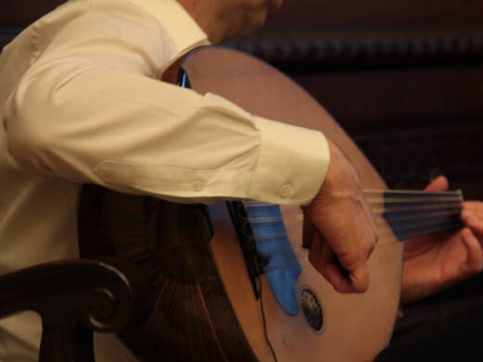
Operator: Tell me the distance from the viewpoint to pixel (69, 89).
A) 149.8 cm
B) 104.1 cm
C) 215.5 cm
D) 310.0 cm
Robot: B) 104.1 cm
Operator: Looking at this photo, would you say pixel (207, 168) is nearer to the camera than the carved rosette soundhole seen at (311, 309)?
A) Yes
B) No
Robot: A) Yes
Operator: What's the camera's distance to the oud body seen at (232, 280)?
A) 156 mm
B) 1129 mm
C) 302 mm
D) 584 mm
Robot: B) 1129 mm
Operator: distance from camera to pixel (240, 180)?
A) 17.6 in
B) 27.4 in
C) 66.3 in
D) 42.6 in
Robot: D) 42.6 in
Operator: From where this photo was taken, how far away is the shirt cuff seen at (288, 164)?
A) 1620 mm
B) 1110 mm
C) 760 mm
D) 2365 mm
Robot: B) 1110 mm
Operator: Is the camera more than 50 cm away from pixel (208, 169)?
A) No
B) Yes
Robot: B) Yes
